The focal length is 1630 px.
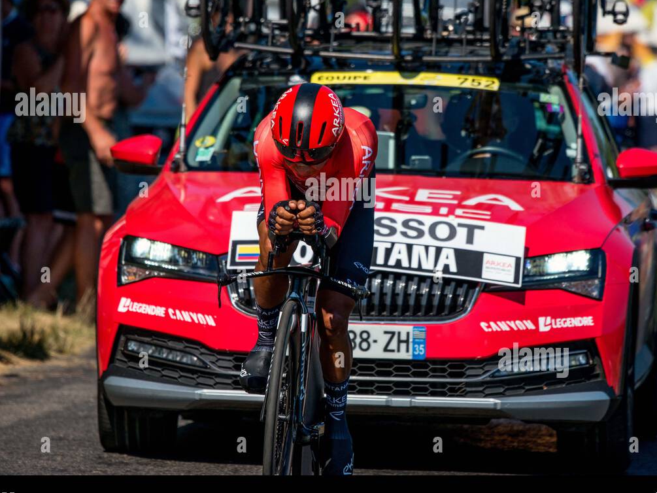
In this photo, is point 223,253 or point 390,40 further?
point 390,40

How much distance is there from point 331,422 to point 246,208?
1356 millimetres

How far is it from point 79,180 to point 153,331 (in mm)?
4223

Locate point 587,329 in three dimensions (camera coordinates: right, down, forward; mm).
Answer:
(1070, 344, 6733)

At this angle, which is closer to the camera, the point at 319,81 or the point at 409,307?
the point at 409,307

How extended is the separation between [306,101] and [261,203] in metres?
0.60

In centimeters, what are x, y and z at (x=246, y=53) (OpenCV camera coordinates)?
(-44, -102, 860)

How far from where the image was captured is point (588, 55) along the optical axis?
8.49 m

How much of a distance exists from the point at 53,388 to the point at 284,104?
380cm

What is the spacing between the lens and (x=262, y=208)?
19.9ft

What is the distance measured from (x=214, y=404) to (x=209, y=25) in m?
2.37

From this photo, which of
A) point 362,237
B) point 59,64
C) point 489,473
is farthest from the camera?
point 59,64

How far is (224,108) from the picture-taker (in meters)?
8.16

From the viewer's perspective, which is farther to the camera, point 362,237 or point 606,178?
point 606,178

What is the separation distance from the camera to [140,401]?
22.5 ft

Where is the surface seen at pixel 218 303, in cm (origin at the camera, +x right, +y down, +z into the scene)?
(-46, 24, 678)

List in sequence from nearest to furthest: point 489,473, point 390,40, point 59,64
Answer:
point 489,473 < point 390,40 < point 59,64

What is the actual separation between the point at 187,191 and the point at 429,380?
1.52m

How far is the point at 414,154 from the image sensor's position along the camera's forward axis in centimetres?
790

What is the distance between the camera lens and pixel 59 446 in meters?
7.40

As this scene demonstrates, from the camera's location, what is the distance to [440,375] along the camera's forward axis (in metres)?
6.72

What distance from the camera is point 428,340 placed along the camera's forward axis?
6703 mm

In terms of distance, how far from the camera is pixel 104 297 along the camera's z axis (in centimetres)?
704
